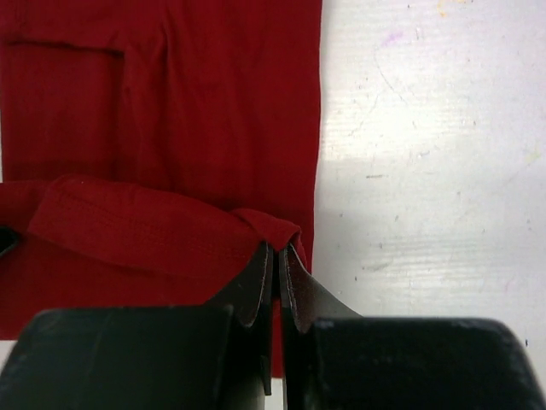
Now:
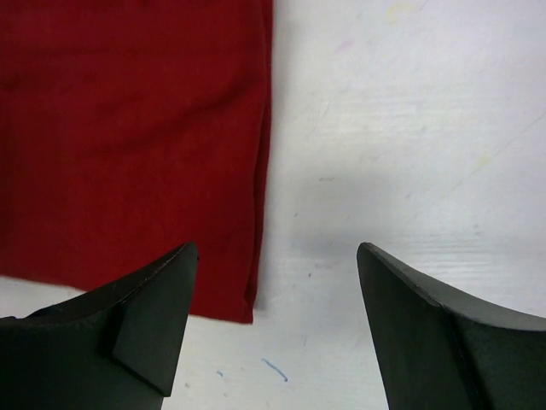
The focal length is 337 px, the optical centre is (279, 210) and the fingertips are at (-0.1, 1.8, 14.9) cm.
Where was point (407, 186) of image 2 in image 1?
[459, 182]
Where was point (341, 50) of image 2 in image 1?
[389, 42]
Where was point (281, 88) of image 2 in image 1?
[327, 82]
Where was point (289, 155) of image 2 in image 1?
[335, 151]
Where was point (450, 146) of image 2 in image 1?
[501, 141]
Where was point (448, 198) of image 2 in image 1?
[500, 193]
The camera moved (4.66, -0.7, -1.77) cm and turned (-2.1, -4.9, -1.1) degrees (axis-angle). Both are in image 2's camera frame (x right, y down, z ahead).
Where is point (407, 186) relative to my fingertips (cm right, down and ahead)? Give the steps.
In image 1: (459, 182)
Lens distortion: small
With the camera's turn undone = (459, 182) rotated by (2.1, 4.9, 1.1) degrees = (499, 172)
Disparity in x = 499 − 407 = 92 px
Pixels from centre = 499 − 279 = 220 px
Depth = (focal length × move right − pixels from centre × move ahead) / disparity = (337 × 4.66 − 220 × (-1.77)) / 92 = (1570.42 − (-389.4)) / 92 = 1959.82 / 92 = 21.3 cm
Right of the camera = (x − centre x) × depth / focal length = (407 − 279) × 21.3 / 337 = 8.1 cm
Down from the camera = (y − centre y) × depth / focal length = (186 − 210) × 21.3 / 337 = -1.5 cm
From the fingertips = (right, down, depth) − fingertips = (8.1, -1.5, 21.3) − (-0.1, 1.8, 14.9) = (8.2, -3.3, 6.4) cm
Is that point where the fingertips would close? no
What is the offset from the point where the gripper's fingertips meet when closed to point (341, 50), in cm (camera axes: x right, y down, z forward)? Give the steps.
In image 1: (389, 42)
Lens distortion: small
With the camera's turn undone = (389, 42) rotated by (2.1, 4.9, 1.1) degrees = (428, 23)
Disparity in x = 428 − 341 = 87 px
Pixels from centre = 428 − 279 = 149 px
Depth = (focal length × move right − pixels from centre × move ahead) / disparity = (337 × 4.66 − 149 × (-1.77)) / 87 = (1570.42 − (-263.73)) / 87 = 1834.15 / 87 = 21.1 cm
Right of the camera = (x − centre x) × depth / focal length = (341 − 279) × 21.1 / 337 = 3.9 cm
Down from the camera = (y − centre y) × depth / focal length = (50 − 210) × 21.1 / 337 = -10.0 cm
From the fingertips = (right, down, depth) − fingertips = (3.9, -10.0, 21.1) − (-0.1, 1.8, 14.9) = (4.0, -11.8, 6.2) cm
Is that point where the fingertips would close? no
